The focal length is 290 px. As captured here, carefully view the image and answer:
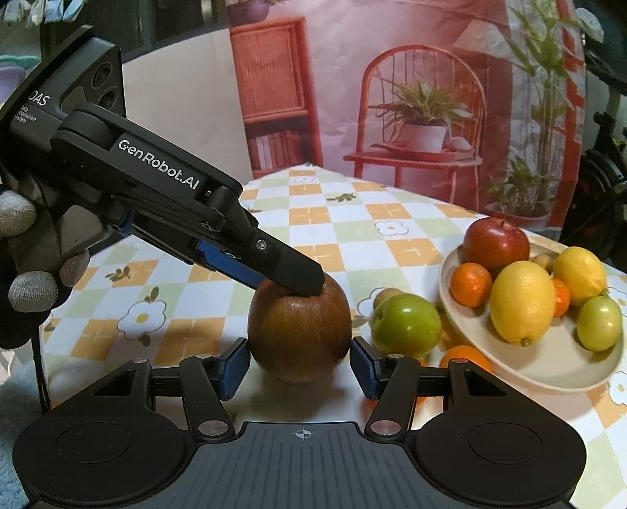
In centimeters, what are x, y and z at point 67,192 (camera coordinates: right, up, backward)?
(-11.5, 4.0, -10.6)

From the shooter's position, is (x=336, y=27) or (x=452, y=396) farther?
(x=336, y=27)

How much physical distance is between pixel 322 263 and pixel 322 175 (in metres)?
0.31

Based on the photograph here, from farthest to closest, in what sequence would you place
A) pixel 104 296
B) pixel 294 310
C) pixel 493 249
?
pixel 104 296 > pixel 493 249 > pixel 294 310

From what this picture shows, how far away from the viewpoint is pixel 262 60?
2.112 feet

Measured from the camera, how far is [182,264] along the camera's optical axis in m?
0.33

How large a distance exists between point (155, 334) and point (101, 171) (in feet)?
0.60

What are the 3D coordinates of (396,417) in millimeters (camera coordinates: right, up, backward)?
(22, -33, -60)

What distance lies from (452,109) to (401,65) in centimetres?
20.5

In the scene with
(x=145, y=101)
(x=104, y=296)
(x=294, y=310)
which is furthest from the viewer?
(x=145, y=101)

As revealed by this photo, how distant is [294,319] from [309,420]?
78 mm

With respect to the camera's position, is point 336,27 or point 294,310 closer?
point 294,310

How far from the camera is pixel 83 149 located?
0.239ft

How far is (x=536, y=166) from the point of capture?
29.39 inches

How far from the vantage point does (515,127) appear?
2.250ft

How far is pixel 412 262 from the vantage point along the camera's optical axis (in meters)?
0.29

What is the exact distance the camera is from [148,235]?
0.16 meters

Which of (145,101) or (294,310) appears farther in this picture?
(145,101)

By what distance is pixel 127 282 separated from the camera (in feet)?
1.02

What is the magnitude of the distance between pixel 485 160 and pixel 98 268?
105.5 centimetres

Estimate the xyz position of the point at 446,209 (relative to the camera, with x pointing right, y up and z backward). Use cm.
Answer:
(21.6, 9.7, -39.2)

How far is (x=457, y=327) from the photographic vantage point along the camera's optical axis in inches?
7.04

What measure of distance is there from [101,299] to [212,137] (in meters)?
0.99
